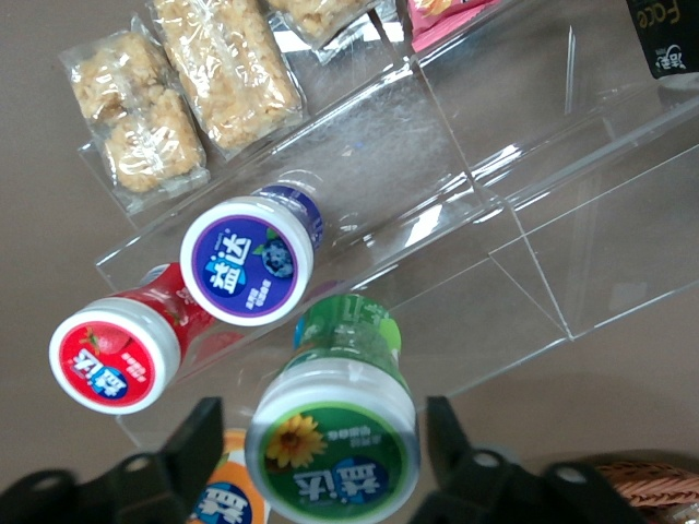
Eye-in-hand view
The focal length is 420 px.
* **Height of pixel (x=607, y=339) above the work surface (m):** 0.00
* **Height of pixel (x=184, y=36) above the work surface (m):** 0.04
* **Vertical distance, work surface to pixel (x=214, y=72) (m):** 0.04
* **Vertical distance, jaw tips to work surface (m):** 0.20
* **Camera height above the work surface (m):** 0.34
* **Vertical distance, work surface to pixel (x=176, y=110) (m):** 0.04
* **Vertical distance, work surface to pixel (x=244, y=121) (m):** 0.05
